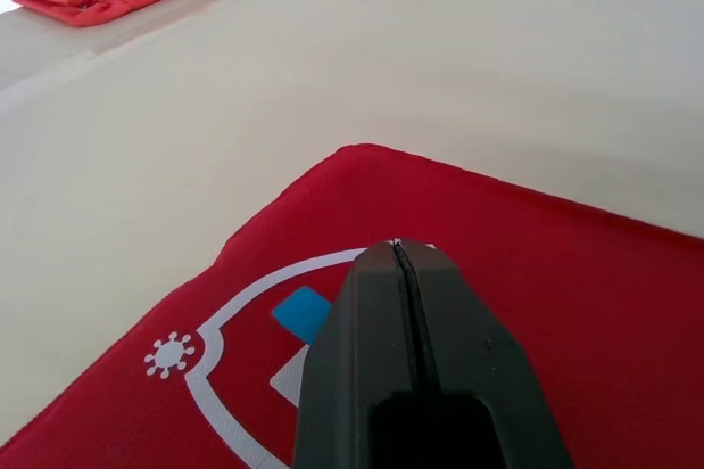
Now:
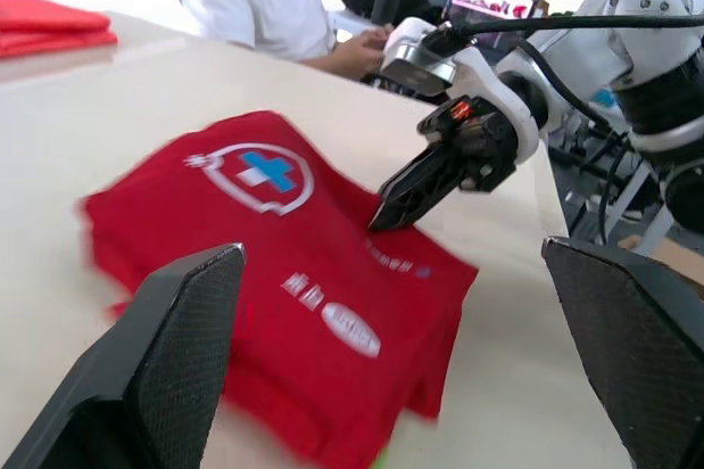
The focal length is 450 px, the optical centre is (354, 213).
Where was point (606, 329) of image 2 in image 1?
on the gripper
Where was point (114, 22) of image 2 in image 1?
out of view
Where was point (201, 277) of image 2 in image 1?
on the gripper
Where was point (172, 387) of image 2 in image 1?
on the gripper
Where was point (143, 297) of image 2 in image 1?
on the gripper
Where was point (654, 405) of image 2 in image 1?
on the gripper
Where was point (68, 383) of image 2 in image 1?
on the gripper
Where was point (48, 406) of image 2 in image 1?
on the gripper
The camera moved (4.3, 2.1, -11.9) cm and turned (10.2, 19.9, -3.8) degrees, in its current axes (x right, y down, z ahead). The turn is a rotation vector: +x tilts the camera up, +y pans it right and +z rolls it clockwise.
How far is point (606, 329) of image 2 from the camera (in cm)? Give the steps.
Match in image 1: it moves with the camera, so can't triangulate
Estimated depth ≈ 7.9 cm
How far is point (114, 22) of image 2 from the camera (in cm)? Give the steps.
Match in image 1: out of view, so can't triangulate
Estimated depth ≈ 75.1 cm
